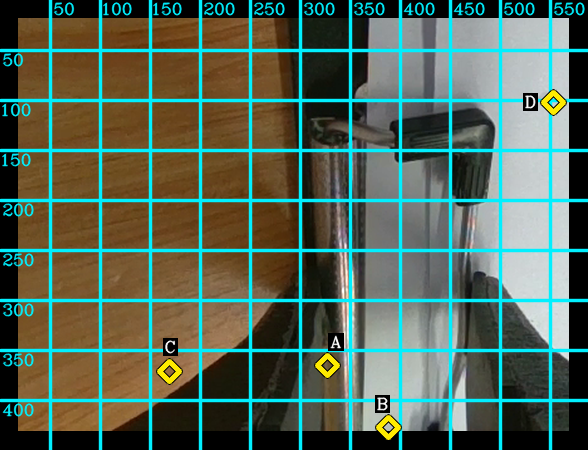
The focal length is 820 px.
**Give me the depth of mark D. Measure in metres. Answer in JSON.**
{"result_m": 0.14}

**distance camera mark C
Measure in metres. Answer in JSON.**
{"result_m": 0.16}

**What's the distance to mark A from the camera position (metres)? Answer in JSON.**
{"result_m": 0.16}

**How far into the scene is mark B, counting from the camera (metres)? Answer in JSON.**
{"result_m": 0.17}

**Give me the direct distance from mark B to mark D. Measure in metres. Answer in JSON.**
{"result_m": 0.08}

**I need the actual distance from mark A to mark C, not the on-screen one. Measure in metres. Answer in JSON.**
{"result_m": 0.03}

